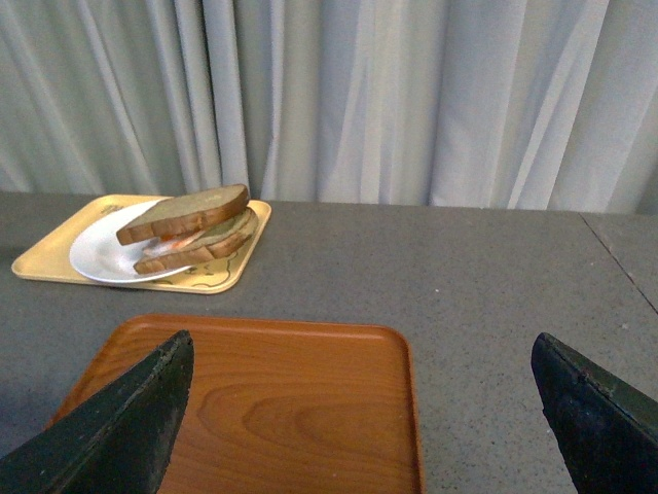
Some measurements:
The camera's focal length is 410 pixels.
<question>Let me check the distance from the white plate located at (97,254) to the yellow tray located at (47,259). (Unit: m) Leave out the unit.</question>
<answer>0.086</answer>
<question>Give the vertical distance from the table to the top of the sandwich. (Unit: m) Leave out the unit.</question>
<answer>0.101</answer>
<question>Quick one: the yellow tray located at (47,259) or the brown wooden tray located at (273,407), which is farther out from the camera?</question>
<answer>yellow tray</answer>
